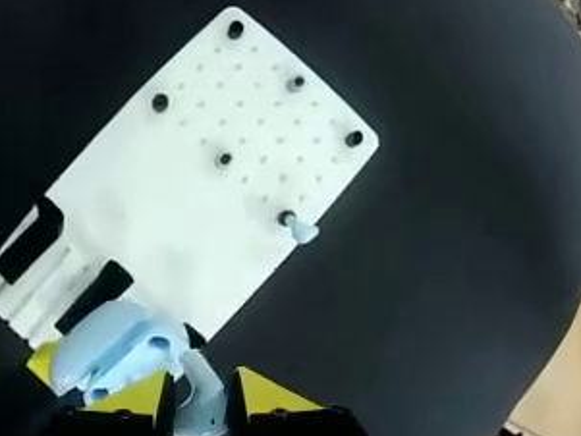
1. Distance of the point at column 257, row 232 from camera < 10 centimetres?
No.
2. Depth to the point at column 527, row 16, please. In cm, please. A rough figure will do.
I'd estimate 38 centimetres.
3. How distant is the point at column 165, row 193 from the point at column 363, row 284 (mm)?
166 millimetres
